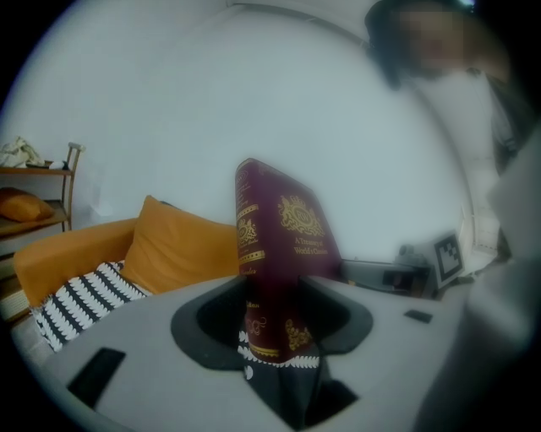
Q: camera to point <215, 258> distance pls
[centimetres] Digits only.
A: 44.7
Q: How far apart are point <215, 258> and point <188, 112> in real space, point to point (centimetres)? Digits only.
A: 79.1
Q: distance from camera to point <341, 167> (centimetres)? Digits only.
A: 63.0
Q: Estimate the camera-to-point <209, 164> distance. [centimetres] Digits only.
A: 58.7
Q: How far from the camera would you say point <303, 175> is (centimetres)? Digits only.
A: 62.7
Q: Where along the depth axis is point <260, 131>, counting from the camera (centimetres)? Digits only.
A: 58.2
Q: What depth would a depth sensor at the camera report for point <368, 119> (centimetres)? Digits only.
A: 59.2
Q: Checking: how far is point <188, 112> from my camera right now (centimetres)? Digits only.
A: 52.4
